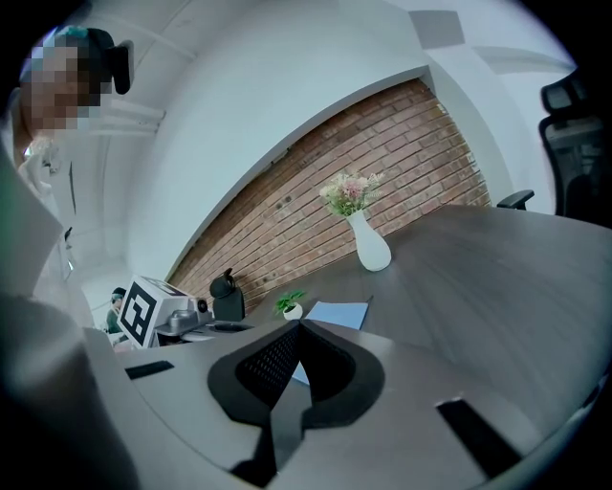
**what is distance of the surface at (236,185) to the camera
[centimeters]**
74.2 cm.

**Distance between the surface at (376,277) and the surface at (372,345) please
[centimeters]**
approx 40.1 cm

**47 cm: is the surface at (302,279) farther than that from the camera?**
Yes.

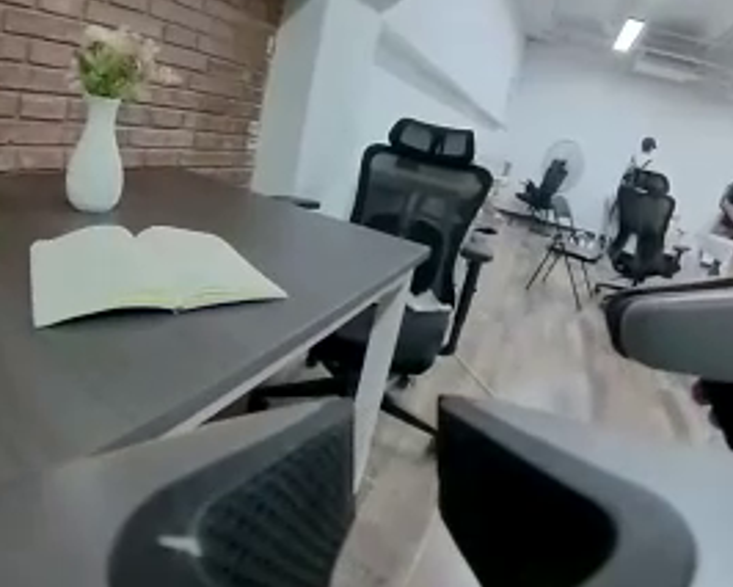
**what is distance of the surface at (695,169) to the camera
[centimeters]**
406.2 cm.

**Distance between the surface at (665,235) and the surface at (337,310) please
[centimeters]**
approx 315.9 cm

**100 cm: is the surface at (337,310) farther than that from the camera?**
No.

